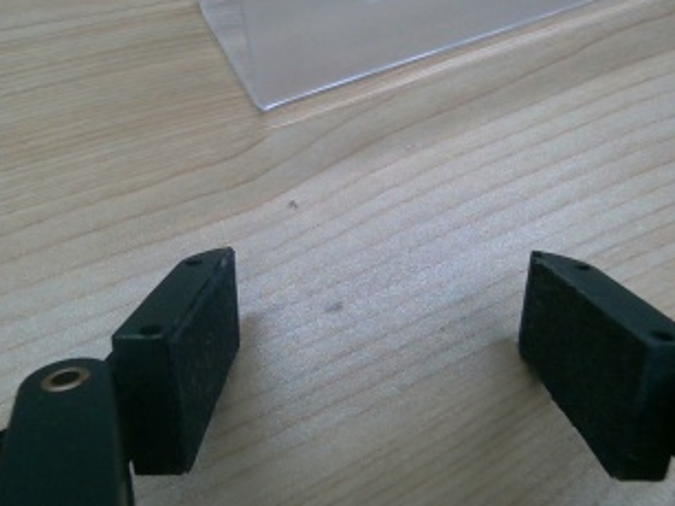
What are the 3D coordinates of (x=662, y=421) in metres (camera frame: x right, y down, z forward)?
(0.053, 0.027, 0.077)

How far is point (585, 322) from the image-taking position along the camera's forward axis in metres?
0.09

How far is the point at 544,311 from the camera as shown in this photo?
11.0 centimetres

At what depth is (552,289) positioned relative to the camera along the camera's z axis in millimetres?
103

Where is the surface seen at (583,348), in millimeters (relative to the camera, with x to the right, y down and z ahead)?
(47, 18, 90)

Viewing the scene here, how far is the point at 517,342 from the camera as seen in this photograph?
0.467 ft

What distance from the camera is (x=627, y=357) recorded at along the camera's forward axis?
0.08 meters

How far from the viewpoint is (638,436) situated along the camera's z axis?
78 mm

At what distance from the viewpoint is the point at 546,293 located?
10.8cm

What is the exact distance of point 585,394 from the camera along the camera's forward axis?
0.09 metres

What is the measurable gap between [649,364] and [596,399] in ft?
0.05

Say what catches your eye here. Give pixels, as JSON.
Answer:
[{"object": "sheet", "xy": [385, 36]}]
